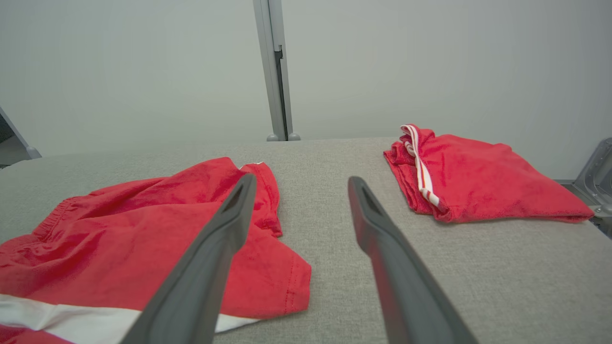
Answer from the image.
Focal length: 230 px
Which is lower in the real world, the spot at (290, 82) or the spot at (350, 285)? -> The spot at (350, 285)
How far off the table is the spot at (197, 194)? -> 3.0 cm
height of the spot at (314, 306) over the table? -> 0.0 cm
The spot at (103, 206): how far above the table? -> 2.7 cm
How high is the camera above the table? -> 20.6 cm
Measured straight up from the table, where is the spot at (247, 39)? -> 13.3 cm
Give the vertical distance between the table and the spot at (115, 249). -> 3.3 cm
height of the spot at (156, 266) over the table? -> 2.7 cm
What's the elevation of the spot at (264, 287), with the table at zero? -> 2.0 cm
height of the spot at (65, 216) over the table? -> 2.3 cm
